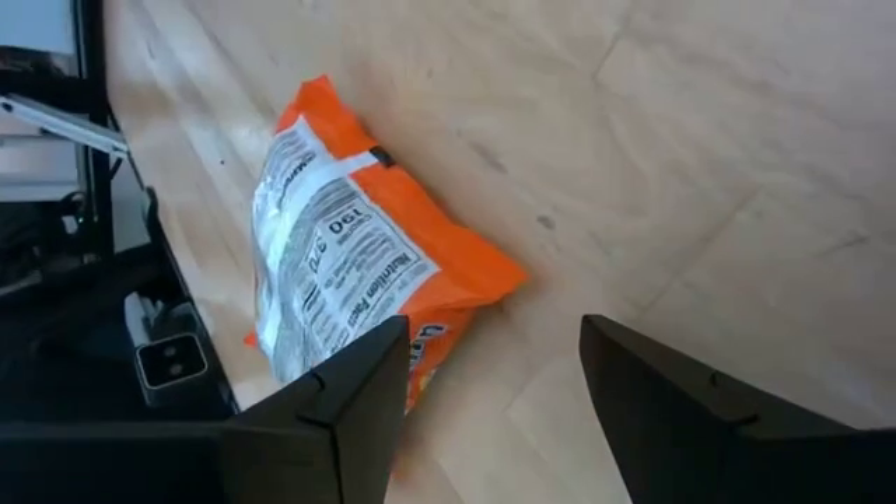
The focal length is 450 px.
<question>Move the end effector until it points at the snack bag located at (366, 258) — how far in each direction, sideways and vertical? I need it in centimeters. A rough figure will do. Positive means left and up.</question>
<answer>[+3, +1]</answer>
<question>Moving forward 4.1 cm along where it's aimed, does the hand stay short of the snack bag located at (366, 258)?</question>
<answer>no</answer>
